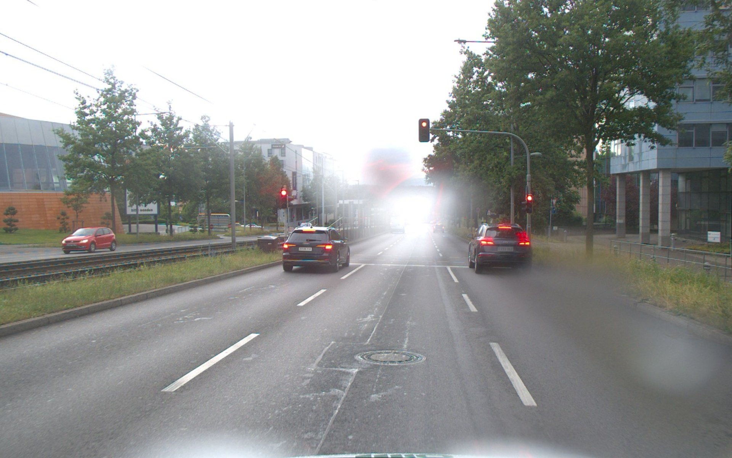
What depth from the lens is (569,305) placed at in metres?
12.4

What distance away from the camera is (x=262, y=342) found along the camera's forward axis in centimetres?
788

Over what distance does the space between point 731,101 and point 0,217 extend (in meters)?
65.6

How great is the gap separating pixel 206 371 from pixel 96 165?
47.6 metres

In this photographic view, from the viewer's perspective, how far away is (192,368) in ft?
21.4

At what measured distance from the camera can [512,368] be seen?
678 centimetres

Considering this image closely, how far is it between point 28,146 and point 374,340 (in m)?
66.2

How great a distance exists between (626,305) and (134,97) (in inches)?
1979

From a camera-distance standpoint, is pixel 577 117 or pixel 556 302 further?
pixel 577 117

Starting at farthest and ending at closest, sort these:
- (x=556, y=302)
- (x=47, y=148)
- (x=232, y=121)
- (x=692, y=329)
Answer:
(x=47, y=148) > (x=232, y=121) > (x=556, y=302) > (x=692, y=329)

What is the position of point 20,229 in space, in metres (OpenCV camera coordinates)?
(-31.91, 0.33, 55.82)

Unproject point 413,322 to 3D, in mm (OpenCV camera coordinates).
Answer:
(661, 1477, 9811)

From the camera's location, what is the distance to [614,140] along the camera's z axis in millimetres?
21214

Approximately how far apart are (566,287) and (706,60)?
8.47 metres

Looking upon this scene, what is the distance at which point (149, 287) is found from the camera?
13.1 m

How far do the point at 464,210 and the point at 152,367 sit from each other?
62.5 meters

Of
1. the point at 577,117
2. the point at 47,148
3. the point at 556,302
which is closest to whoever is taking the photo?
the point at 556,302

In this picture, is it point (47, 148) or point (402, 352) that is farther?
point (47, 148)

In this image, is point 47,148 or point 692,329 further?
point 47,148

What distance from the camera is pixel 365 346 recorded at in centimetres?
789

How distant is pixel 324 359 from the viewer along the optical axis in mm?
7044

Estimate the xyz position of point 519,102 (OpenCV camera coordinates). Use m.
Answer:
(5.01, -3.99, 20.98)

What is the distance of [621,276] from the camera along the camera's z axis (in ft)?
50.4
